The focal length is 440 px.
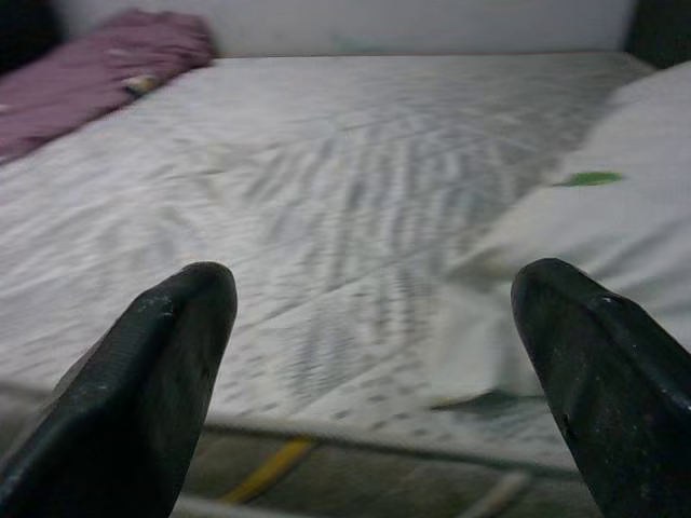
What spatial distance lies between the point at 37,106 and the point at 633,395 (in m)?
1.21

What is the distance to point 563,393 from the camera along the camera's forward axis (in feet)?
0.26

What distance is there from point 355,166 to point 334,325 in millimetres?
348

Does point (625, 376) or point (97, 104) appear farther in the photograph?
point (97, 104)

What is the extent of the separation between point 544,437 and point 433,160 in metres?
0.48

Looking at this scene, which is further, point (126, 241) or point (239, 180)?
point (239, 180)

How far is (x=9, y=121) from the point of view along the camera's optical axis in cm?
89.7

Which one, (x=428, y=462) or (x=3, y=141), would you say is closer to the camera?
(x=428, y=462)

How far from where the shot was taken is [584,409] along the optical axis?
73mm

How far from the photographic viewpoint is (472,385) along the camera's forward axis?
0.30 m

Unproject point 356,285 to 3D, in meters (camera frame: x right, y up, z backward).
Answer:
(0.008, -0.027, -0.431)

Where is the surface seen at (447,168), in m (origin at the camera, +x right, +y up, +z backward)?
(0.147, 0.133, -0.652)

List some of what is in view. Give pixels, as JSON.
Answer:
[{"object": "purple blanket", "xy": [98, 76]}]

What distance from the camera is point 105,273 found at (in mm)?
472

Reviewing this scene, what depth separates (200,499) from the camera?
1.035 feet

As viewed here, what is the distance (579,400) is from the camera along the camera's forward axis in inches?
2.94

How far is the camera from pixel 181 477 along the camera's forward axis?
7.4cm

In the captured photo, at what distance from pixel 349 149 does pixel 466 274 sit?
447 mm
